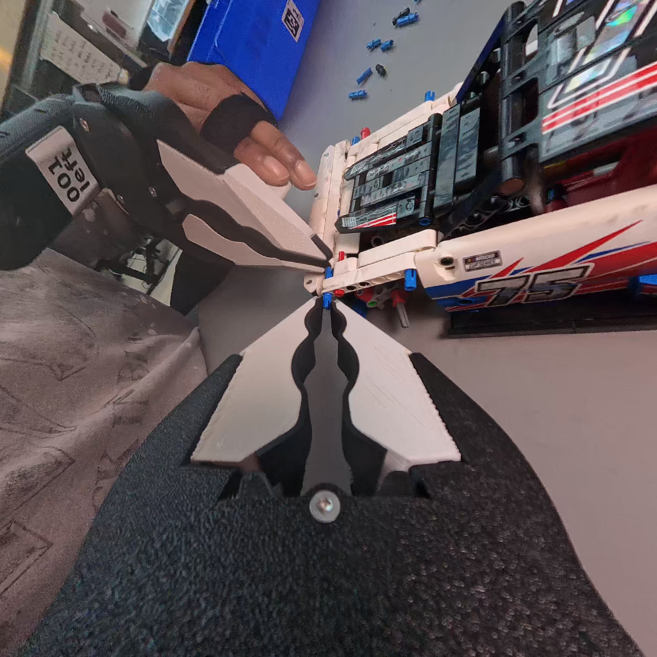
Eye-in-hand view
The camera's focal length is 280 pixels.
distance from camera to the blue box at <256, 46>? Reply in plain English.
Relative to the camera, the blue box at <256, 46> sits at a depth of 34.2 centimeters.

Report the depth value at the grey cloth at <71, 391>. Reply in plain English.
The estimated depth of the grey cloth at <71, 391> from the camera is 22.3 centimeters.

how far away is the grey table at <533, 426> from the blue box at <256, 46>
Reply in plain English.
The segment joining the blue box at <256, 46> and the grey table at <533, 426> has a length of 48.5 centimeters.

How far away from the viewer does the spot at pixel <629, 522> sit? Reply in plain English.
The spot at pixel <629, 522> sits 9.0 centimeters from the camera.

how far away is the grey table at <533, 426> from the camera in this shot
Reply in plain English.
The z-distance from the camera to the grey table at <533, 426> is 11.3 centimeters.

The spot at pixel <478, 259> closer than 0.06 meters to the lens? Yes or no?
No

